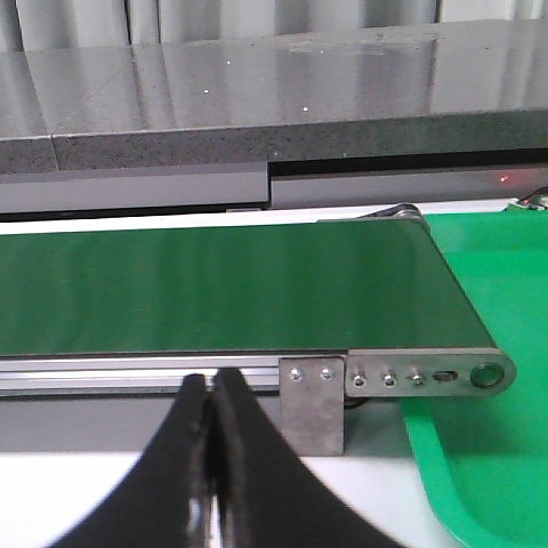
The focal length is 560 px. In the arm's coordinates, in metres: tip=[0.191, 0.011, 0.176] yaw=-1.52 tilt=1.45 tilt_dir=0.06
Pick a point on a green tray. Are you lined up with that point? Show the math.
Green tray: at (497, 457)
Where the gripper would land if lowered vertically: below the image
Offset right in the image ≈ 0.142 m
Offset up in the image ≈ 0.135 m
Image right, in the arm's axes = (cos(yaw), sin(yaw)) = (cos(-1.52), sin(-1.52)) = (0.051, -0.999)
Image up, in the arm's axes = (-sin(yaw), cos(yaw)) = (0.999, 0.051)
Move = offset right × image right + offset up × image up = 0.142 × (0.051, -0.999) + 0.135 × (0.999, 0.051) = (0.142, -0.135) m
New position = tip + move = (0.191, 0.011) + (0.142, -0.135) = (0.333, -0.124) m
Length of the move = √(0.142² + (-0.135)²) = 0.196 m
Lined up (within 0.02 m)? 0.196 ≥ 0.02, so no
